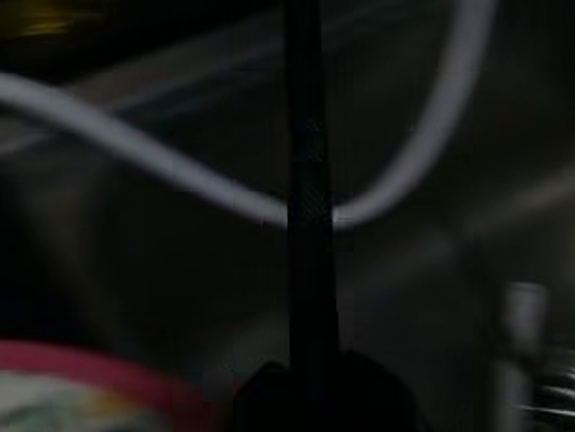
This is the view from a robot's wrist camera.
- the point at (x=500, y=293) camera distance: 20.8 in
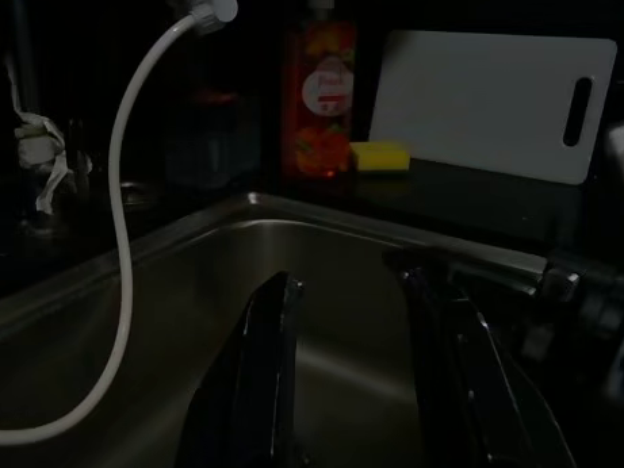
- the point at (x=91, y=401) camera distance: 18.0 in
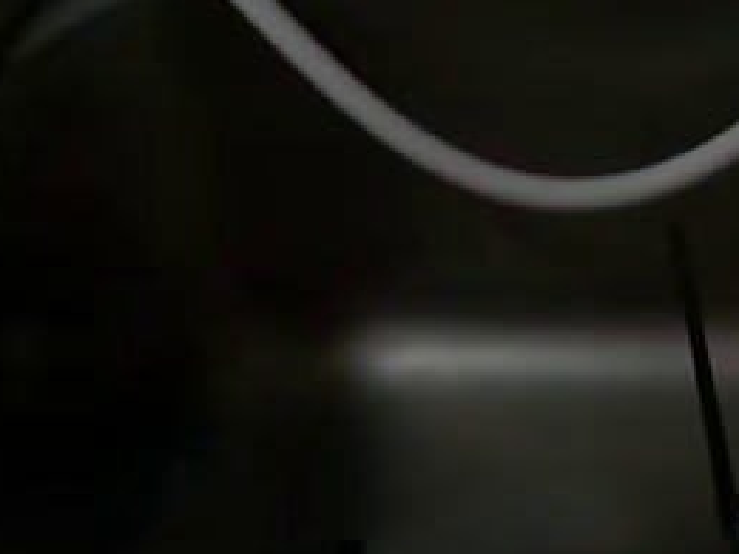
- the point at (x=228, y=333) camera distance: 18.0 in
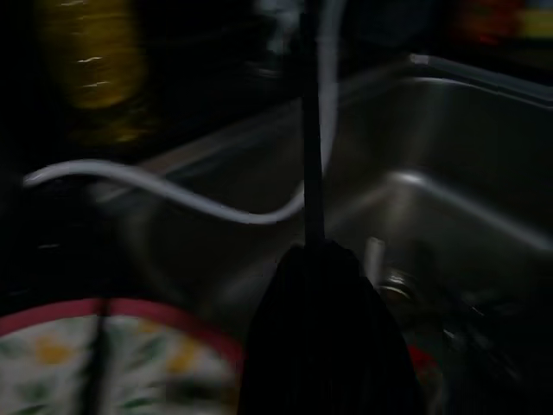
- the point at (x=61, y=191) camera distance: 10.7 in
